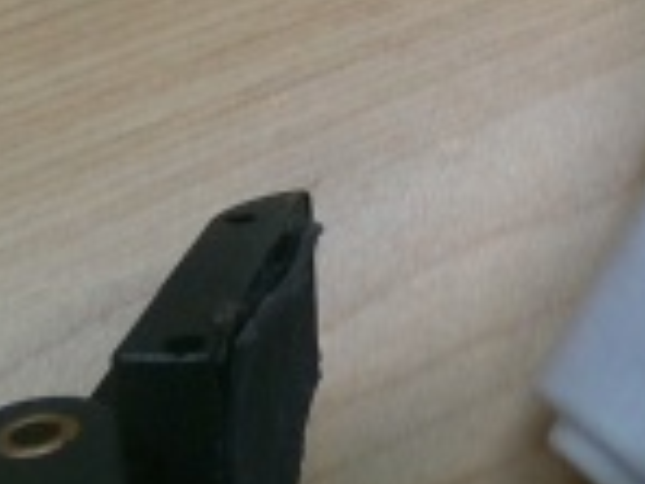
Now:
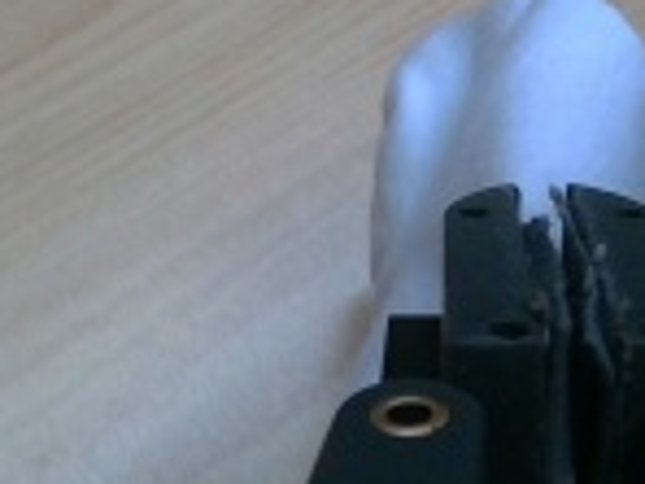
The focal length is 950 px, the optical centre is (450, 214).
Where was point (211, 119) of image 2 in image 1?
out of view
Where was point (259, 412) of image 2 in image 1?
[563, 188]
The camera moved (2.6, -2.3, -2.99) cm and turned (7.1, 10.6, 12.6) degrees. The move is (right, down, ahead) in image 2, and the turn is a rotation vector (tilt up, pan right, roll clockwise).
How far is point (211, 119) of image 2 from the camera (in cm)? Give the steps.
Match in image 1: out of view, so can't triangulate
Estimated depth ≈ 21.1 cm
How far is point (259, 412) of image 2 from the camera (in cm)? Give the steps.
Match in image 1: (563, 188)
Lens distortion: small
Without the rotation = (563, 188) rotated by (-7.1, -10.6, -12.6) degrees = (392, 301)
Parallax in x = 392 - 259 = 133 px
Pixels from centre = 392 - 450 = -58 px
Depth = (focal length * move right - pixels from centre * move ahead) / parallax = (950 * 2.6 - (-58) * (-2.99)) / 133 = (2470 - 173.42) / 133 = 2296.58 / 133 = 17.3 cm
